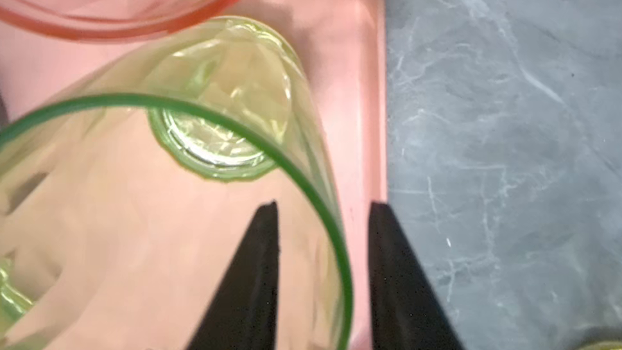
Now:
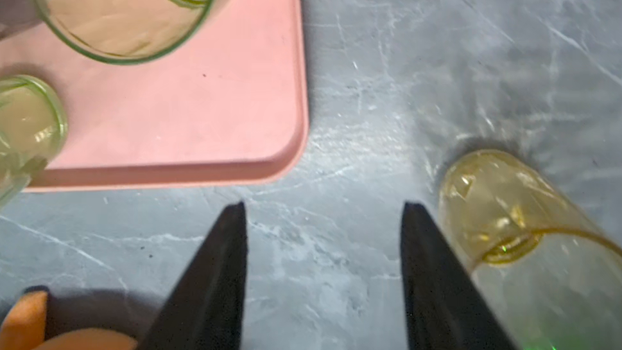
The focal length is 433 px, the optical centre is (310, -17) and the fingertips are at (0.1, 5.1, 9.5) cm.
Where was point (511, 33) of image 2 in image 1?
out of view
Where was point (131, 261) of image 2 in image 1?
out of view
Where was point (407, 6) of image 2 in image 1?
[528, 169]
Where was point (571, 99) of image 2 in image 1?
out of view
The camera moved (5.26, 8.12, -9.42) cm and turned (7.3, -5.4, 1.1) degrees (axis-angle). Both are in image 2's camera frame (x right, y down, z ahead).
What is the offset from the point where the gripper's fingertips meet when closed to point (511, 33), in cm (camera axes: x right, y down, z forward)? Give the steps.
In image 1: out of view, so can't triangulate
Depth: about 25.2 cm
Right of the camera: about 11.7 cm
Down from the camera: about 2.7 cm
Offset = (right, down, depth) - fingertips = (11.7, 2.7, 25.2) - (0.1, 5.1, 9.5) = (11.6, -2.4, 15.7) cm
Between the fingers? no
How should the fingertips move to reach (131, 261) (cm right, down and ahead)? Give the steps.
In image 1: out of view, so can't triangulate
Depth: about 28.8 cm
Right of the camera: about -12.0 cm
Down from the camera: about 17.3 cm
Offset = (right, down, depth) - fingertips = (-12.0, 17.3, 28.8) - (0.1, 5.1, 9.5) = (-12.1, 12.2, 19.3) cm
Between the fingers? no
